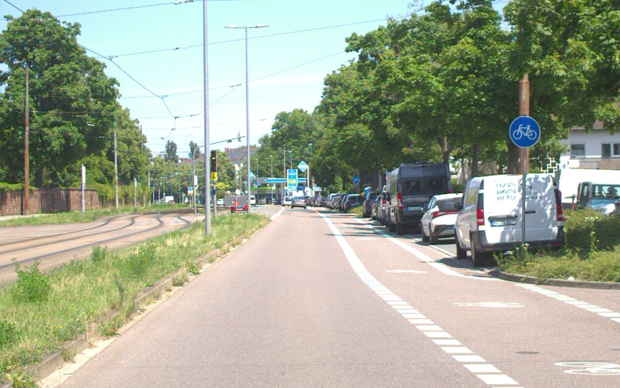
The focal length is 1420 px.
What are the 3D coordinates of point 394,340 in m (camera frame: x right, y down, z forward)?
(0.87, 1.50, 14.63)

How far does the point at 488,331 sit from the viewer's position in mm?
15645

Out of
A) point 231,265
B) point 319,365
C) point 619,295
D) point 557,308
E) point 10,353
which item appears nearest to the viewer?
point 10,353

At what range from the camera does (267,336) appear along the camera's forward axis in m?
14.9

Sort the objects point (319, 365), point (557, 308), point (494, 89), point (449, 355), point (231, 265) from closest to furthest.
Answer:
point (319, 365) < point (449, 355) < point (557, 308) < point (231, 265) < point (494, 89)

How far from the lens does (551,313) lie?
58.9 ft

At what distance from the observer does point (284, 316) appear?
677 inches

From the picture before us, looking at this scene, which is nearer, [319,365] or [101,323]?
[319,365]

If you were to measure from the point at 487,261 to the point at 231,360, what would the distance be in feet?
58.1

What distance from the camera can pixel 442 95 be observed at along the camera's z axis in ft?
186

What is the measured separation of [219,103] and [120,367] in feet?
99.2

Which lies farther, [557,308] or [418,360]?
[557,308]

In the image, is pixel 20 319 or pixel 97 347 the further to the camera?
pixel 20 319

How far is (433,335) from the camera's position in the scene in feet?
49.9

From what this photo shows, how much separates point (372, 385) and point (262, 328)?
4.40 metres

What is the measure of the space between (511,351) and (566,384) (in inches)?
91.4

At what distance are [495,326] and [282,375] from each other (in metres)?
4.95

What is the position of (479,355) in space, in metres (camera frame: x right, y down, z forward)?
(1.60, 1.52, 13.41)

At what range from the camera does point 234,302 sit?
62.9 ft

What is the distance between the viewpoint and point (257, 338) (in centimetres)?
1468

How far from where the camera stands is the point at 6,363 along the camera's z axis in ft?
35.3

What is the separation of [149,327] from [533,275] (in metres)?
10.9

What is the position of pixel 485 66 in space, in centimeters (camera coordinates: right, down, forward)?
(576, -415, 4662)
